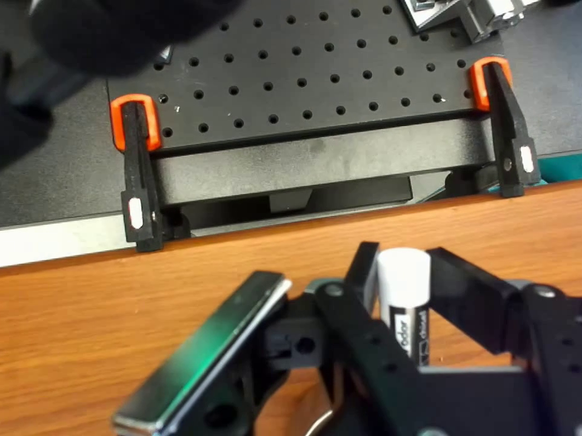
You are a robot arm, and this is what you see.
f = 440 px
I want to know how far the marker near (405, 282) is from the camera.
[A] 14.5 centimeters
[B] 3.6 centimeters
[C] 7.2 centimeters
[A]

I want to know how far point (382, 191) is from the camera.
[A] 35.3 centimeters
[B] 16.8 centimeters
[A]

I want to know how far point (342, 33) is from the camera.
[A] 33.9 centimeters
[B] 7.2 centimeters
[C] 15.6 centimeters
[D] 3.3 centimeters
[A]

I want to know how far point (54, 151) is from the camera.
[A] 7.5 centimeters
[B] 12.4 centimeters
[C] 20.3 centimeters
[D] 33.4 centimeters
[D]

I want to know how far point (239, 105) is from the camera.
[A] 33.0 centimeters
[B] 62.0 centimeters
[A]

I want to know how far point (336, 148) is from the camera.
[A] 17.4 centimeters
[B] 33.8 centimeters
[B]

